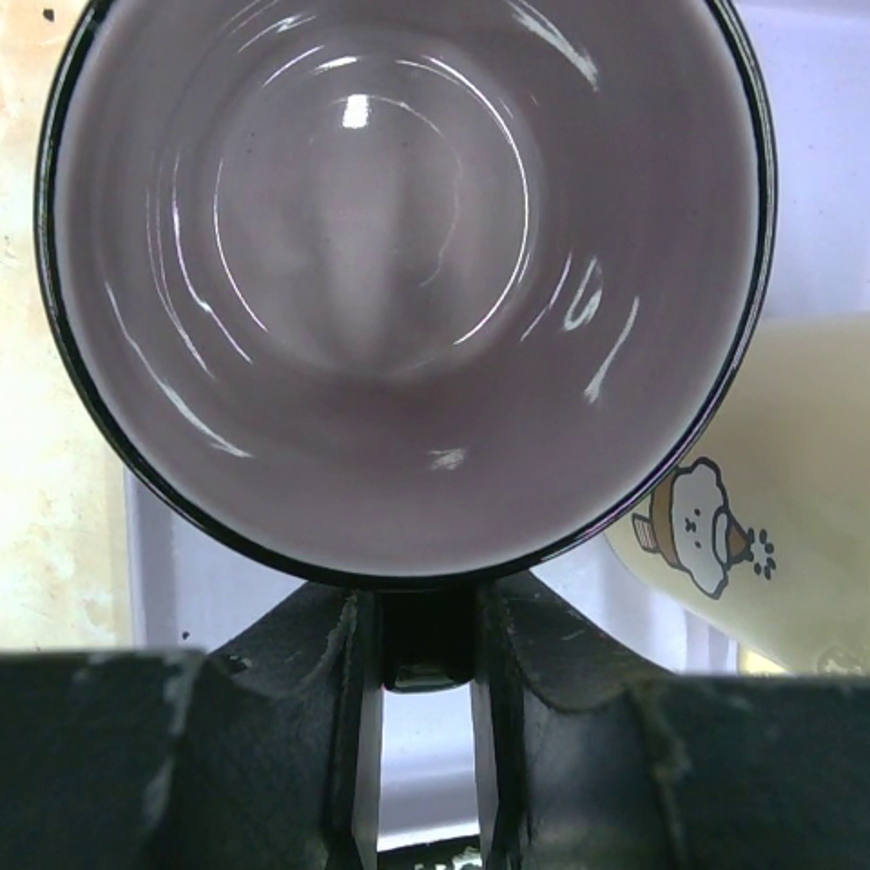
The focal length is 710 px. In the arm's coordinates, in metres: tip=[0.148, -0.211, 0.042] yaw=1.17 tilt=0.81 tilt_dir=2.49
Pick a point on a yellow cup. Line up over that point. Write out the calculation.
Yellow cup: pixel (821, 526)
Where the gripper would land: (430, 527)
Offset right in the picture ≈ 0.051 m
Offset up in the picture ≈ 0.008 m
Picture right, in the arm's axes = (cos(yaw), sin(yaw)) = (cos(1.17), sin(1.17)) = (0.390, 0.921)
Picture up, in the arm's axes = (-sin(yaw), cos(yaw)) = (-0.921, 0.390)
Move = offset right × picture right + offset up × picture up = 0.051 × (0.390, 0.921) + 0.008 × (-0.921, 0.390) = (0.013, 0.050) m
New position = tip + move = (0.148, -0.211) + (0.013, 0.050) = (0.161, -0.161) m
Length of the move = √(0.013² + 0.050²) = 0.052 m
Lined up already (within 0.02 m)? 0.052 ≥ 0.02, so no
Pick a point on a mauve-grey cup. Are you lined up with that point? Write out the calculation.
Mauve-grey cup: pixel (403, 272)
Where the gripper would land: (430, 527)
Offset right in the picture ≈ -0.009 m
Offset up in the picture ≈ 0.050 m
Picture right, in the arm's axes = (cos(yaw), sin(yaw)) = (cos(1.17), sin(1.17)) = (0.390, 0.921)
Picture up, in the arm's axes = (-sin(yaw), cos(yaw)) = (-0.921, 0.390)
Move = offset right × picture right + offset up × picture up = -0.009 × (0.390, 0.921) + 0.050 × (-0.921, 0.390) = (-0.050, 0.011) m
New position = tip + move = (0.148, -0.211) + (-0.050, 0.011) = (0.098, -0.200) m
Length of the move = √((-0.050)² + 0.011²) = 0.051 m
Lined up (within 0.02 m)? 0.051 ≥ 0.02, so no
